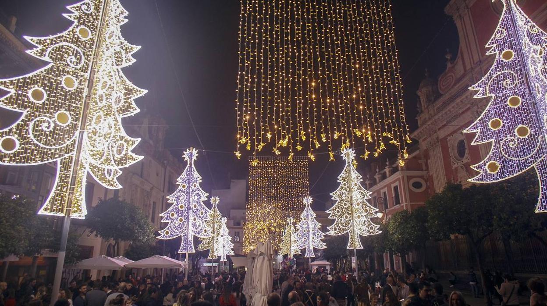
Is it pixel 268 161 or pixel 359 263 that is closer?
pixel 268 161

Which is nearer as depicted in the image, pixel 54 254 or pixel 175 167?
pixel 54 254

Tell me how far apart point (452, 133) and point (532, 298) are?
89.7ft

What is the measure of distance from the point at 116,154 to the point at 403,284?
355 inches

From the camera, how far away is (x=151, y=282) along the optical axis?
14.3 m

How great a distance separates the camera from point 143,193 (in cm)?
3694

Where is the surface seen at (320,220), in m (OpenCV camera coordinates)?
(10.83, 15.56, 79.56)

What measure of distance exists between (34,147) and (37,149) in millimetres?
78

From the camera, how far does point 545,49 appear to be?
10.9 m

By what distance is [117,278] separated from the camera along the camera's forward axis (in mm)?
29250

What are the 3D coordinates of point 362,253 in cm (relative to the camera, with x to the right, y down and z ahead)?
(1005, 1128, 3900)

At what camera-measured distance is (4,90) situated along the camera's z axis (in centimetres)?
1683

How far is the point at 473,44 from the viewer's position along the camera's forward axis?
2748cm

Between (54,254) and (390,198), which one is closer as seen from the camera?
(54,254)

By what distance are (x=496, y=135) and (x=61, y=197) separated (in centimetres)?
1354

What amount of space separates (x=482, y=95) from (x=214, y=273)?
27630mm

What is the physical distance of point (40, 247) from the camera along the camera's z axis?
15.6 m

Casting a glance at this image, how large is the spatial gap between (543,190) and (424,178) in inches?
1189

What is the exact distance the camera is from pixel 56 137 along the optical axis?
28.9 feet

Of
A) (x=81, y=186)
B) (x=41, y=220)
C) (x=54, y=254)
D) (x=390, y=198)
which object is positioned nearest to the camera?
(x=81, y=186)

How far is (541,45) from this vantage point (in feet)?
35.6

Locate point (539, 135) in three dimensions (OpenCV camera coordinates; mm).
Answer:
(7511, -488, 9766)

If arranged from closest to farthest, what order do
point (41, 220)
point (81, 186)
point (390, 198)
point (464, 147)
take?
point (81, 186)
point (41, 220)
point (464, 147)
point (390, 198)
